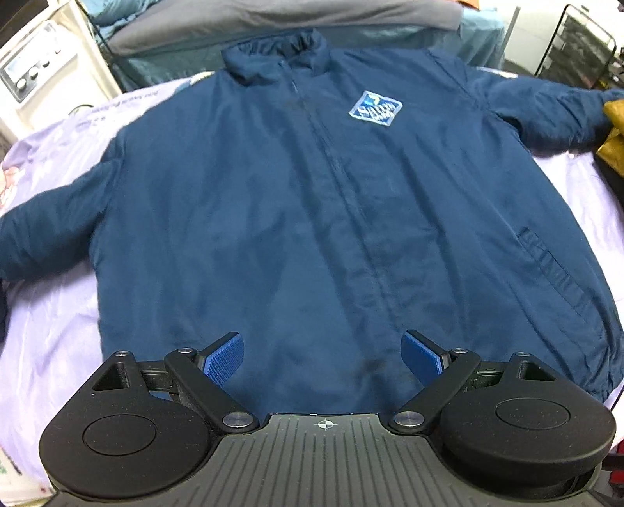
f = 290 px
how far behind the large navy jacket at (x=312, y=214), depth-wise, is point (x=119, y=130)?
roughly 45 mm
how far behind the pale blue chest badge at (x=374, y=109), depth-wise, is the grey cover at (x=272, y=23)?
roughly 312 mm
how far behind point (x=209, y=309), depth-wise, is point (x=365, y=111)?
roughly 88 mm
